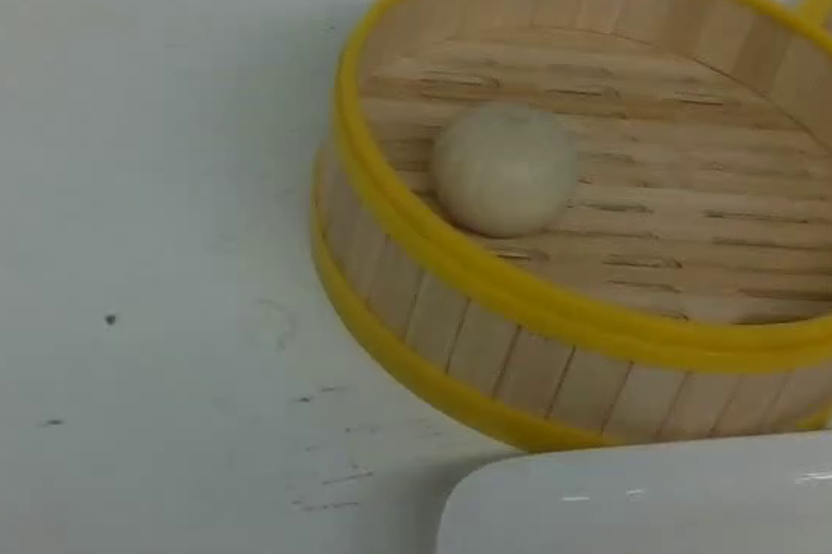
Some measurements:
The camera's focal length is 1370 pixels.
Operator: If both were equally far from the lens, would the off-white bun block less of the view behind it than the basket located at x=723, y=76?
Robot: yes
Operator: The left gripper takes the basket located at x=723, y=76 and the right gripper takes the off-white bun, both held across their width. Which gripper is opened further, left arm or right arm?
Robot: left arm
